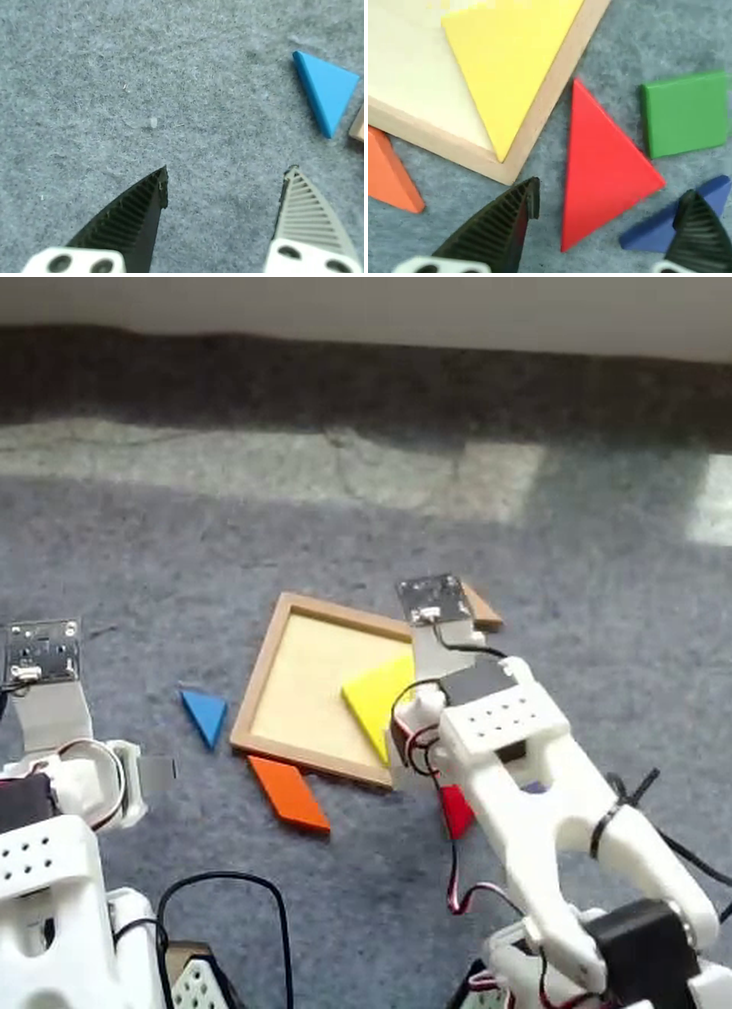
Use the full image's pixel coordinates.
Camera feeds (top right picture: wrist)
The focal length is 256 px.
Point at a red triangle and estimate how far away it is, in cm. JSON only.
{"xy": [600, 165], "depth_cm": 11.8}
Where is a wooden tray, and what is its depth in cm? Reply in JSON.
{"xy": [543, 114], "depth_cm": 11.5}
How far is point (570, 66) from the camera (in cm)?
10.8
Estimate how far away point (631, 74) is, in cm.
11.7
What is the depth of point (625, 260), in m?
0.153
